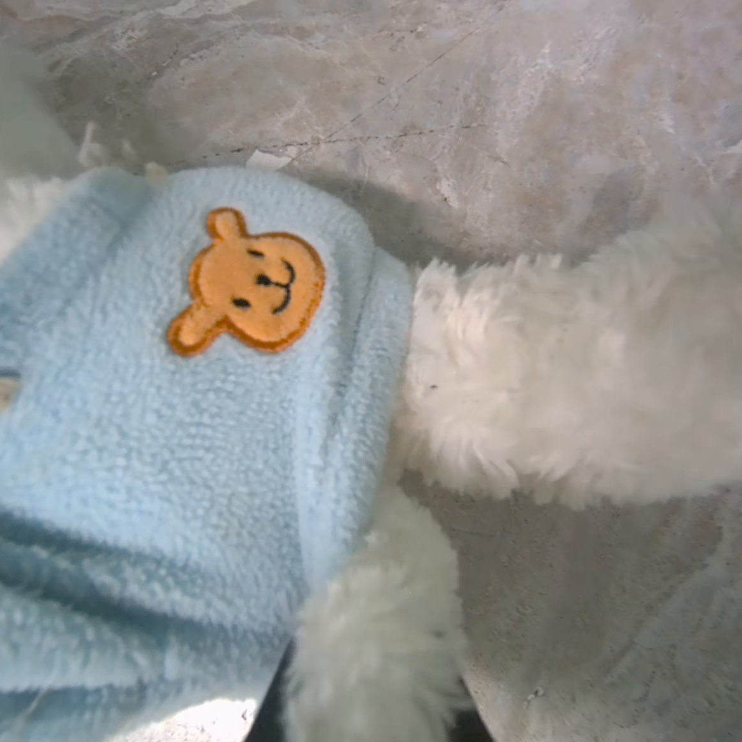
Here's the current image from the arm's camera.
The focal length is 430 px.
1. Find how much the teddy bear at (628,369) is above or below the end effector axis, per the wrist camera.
up: 4.4 centimetres
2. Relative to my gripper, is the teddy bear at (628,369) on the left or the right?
right
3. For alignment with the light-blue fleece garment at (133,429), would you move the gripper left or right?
left
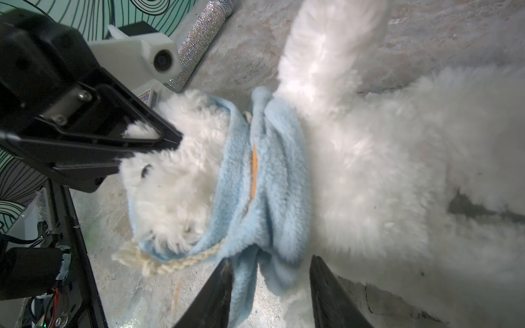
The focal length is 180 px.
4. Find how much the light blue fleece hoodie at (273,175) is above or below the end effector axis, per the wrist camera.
up: 4.1 centimetres
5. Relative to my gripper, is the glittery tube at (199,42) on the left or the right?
left
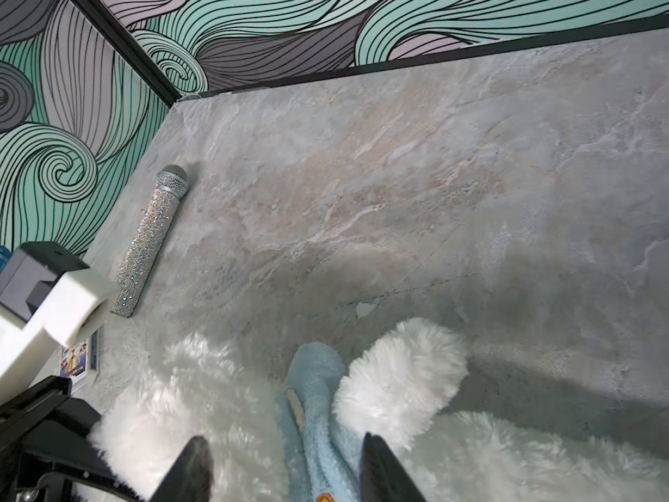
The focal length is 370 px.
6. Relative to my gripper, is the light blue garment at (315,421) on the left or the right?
right
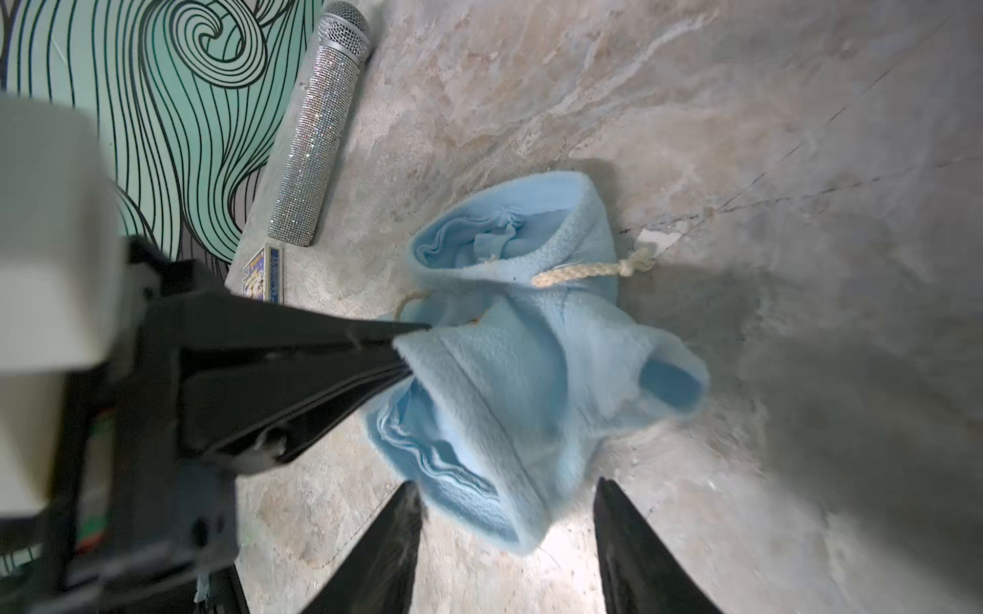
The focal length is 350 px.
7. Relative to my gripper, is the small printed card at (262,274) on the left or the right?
left
